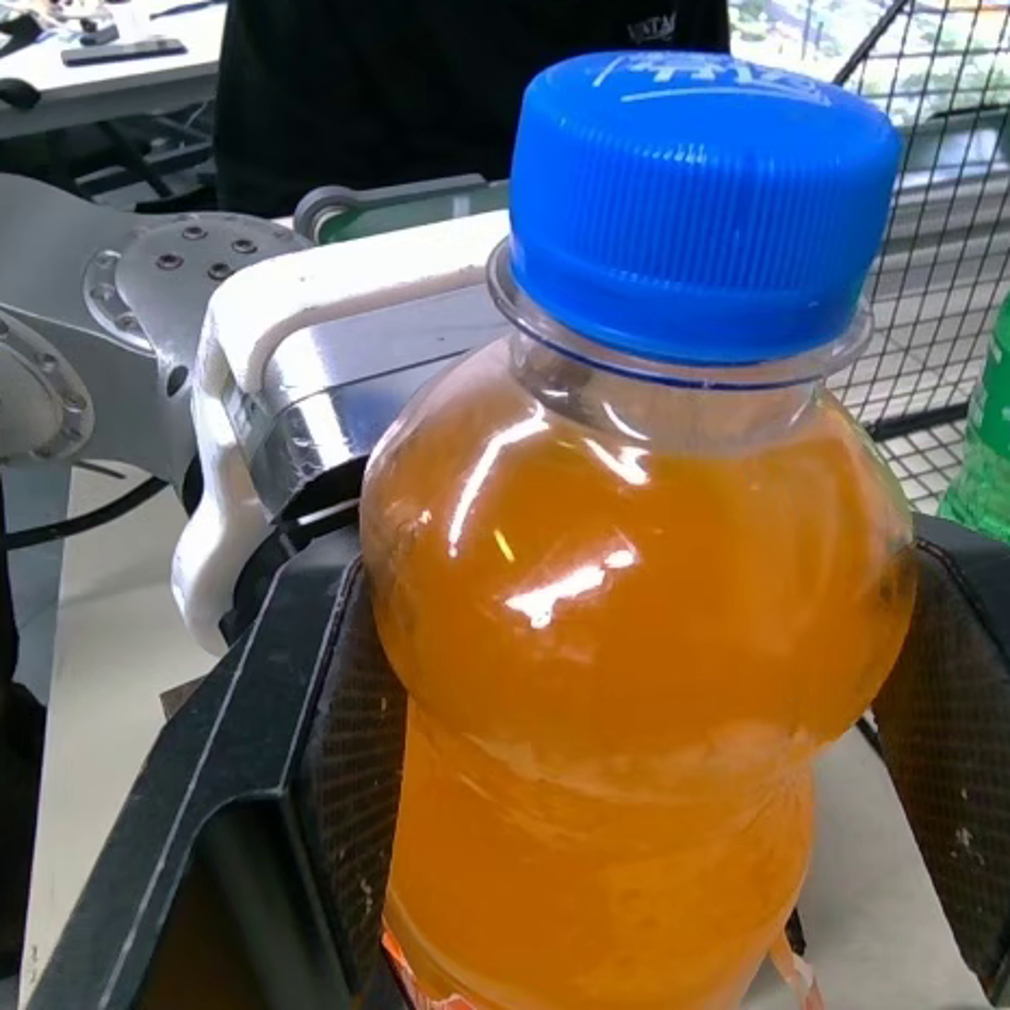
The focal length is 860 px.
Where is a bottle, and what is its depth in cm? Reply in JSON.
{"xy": [629, 620], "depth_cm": 7.0}
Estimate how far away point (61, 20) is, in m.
1.216
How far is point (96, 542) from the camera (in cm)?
32.3
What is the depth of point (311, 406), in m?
0.116
